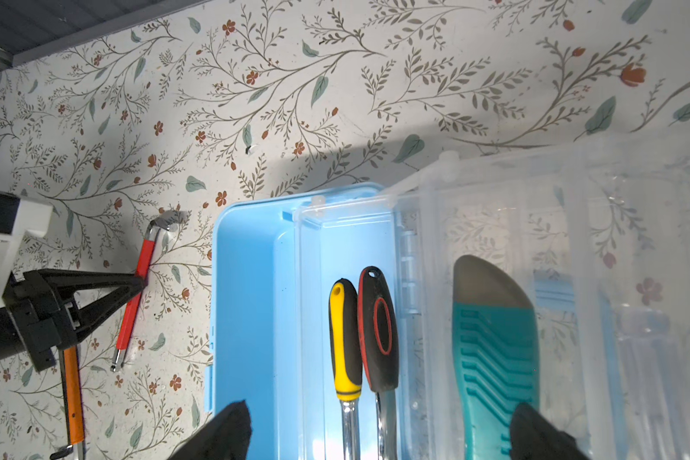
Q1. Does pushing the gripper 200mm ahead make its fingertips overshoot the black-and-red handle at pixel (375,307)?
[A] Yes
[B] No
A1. A

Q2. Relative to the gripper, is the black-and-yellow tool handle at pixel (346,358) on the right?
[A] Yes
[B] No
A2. B

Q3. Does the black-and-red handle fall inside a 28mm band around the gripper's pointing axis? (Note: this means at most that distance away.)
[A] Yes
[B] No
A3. A

